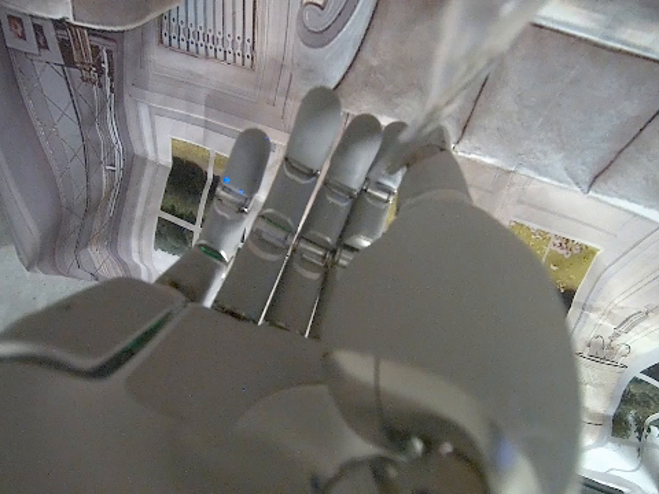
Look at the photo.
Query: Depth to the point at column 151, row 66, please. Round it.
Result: Roughly 0.46 m from the viewpoint.
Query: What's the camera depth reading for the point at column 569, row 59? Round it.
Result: Around 0.37 m.
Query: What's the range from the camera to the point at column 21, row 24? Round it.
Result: Somewhere near 0.44 m.
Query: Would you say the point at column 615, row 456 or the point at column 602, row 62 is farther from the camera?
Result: The point at column 615, row 456 is more distant.
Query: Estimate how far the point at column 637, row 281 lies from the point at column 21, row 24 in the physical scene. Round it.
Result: I get 0.98 m.
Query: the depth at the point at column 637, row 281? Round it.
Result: Maybe 0.47 m.
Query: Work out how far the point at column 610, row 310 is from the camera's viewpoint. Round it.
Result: The depth is 0.50 m.
